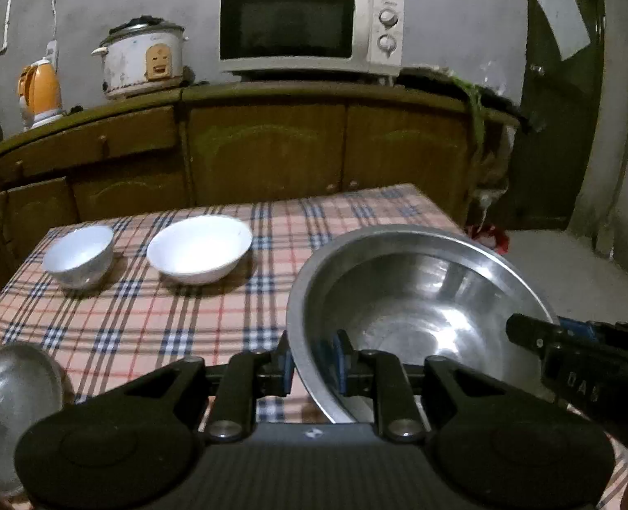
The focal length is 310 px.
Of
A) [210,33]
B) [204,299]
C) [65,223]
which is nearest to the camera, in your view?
[204,299]

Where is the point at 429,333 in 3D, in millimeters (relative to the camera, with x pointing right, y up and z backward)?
(79, -54, -195)

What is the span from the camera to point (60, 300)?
0.356m

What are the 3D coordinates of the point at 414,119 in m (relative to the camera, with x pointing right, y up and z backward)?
(0.248, 0.341, -0.682)

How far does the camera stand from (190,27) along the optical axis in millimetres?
854

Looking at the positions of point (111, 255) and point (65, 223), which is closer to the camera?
point (111, 255)

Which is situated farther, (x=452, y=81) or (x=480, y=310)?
(x=452, y=81)

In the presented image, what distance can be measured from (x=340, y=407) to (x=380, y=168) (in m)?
0.714

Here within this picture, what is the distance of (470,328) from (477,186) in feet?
3.048

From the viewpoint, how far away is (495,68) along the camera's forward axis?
3.161 feet

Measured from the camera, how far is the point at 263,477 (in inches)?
1.73

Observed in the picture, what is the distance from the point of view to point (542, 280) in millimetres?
1198

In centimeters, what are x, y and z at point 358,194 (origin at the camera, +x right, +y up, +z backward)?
(10.3, 14.1, -69.3)

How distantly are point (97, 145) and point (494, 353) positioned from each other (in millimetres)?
865

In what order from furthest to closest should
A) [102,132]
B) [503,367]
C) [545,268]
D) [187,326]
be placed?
[545,268]
[102,132]
[187,326]
[503,367]

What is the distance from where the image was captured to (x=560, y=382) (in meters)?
0.096

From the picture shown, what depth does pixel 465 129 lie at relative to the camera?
2.301 feet

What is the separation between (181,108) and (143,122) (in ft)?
0.322

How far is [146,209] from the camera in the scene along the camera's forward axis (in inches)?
29.08

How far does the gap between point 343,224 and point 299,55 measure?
455mm

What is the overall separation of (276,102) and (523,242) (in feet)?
5.161

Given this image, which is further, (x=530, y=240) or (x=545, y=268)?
(x=530, y=240)

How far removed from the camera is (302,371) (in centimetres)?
12.1
